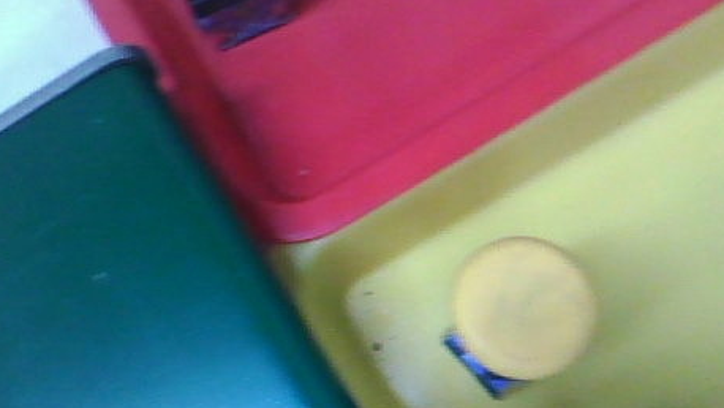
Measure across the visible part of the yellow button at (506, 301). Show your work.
True span: about 3.8 cm
Opposite edges: (468, 260), (567, 366)
Apparent span = sqrt((567 - 468)^2 + (366 - 260)^2) = 145 px
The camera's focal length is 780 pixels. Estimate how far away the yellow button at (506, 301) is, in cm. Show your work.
Distance from the camera = focal length * true span / apparent span = 780 * 3.8 / 145 = 20.4 cm
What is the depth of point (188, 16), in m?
0.31
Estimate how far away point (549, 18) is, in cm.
29.2
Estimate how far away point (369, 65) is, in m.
0.30
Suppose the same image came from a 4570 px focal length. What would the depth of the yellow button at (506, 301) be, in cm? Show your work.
Distance from the camera = focal length * true span / apparent span = 4570 * 3.8 / 145 = 119.8 cm
